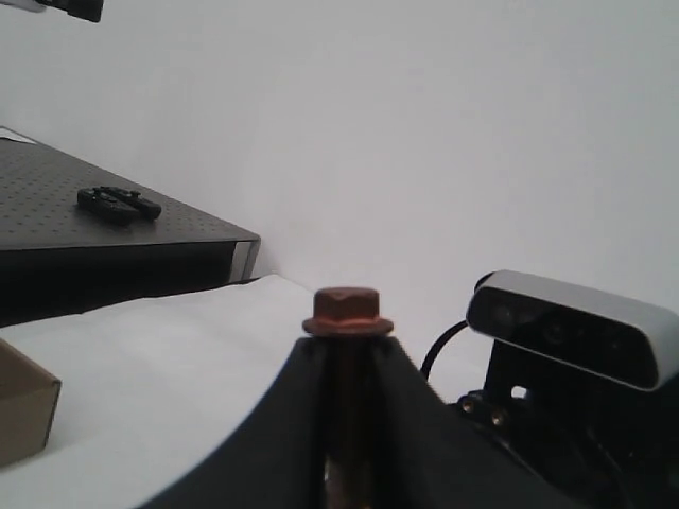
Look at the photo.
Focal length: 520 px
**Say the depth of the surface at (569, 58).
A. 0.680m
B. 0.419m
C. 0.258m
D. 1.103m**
A

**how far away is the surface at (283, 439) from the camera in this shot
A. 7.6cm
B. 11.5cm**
A

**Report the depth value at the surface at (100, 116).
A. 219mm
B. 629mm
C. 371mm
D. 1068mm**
D

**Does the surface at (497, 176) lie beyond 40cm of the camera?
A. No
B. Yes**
B

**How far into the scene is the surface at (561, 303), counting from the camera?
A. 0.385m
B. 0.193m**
B

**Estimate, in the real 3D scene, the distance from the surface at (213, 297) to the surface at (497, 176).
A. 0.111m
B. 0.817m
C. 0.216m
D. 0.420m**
D

